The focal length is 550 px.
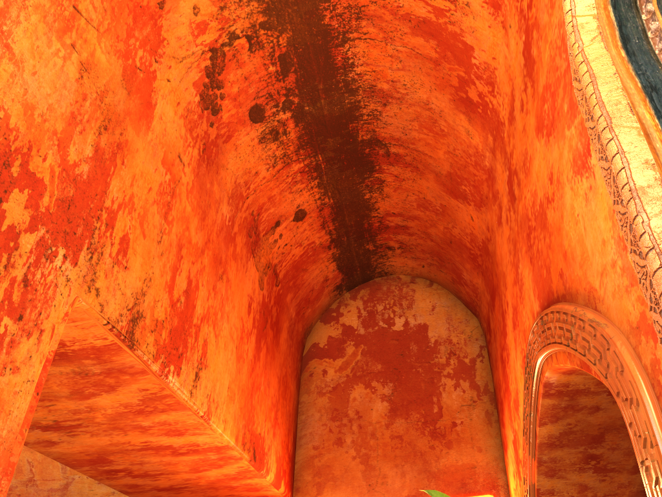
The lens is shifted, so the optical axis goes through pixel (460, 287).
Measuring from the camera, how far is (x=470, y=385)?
19.3ft

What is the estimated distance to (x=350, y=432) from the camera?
18.3 feet

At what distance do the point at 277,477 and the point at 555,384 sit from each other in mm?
2787

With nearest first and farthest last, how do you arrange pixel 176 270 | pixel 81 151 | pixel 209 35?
1. pixel 81 151
2. pixel 176 270
3. pixel 209 35

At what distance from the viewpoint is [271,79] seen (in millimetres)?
4023

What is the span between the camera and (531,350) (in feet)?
11.1

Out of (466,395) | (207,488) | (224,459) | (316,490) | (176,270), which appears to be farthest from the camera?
(466,395)

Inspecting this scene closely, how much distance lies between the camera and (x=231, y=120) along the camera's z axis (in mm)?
3882

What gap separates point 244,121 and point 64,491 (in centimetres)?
401

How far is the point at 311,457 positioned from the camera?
17.9 ft

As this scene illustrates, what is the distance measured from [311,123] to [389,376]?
275cm

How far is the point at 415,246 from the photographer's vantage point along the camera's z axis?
615 cm

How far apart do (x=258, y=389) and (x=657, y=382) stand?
3621 millimetres

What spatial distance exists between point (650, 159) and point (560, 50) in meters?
1.05

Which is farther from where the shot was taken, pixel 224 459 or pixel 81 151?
pixel 224 459

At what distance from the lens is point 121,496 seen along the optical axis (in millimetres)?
5223

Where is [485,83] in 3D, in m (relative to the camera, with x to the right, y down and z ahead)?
(0.13, -1.42, 3.83)

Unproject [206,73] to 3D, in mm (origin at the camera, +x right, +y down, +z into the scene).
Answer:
(-1670, -1371, 3523)

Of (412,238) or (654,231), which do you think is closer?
(654,231)

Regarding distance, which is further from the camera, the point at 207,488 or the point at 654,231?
the point at 207,488

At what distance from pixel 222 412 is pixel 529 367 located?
2.04 metres

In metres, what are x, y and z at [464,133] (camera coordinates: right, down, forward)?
(-0.02, -1.23, 4.40)

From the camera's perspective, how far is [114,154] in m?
2.56
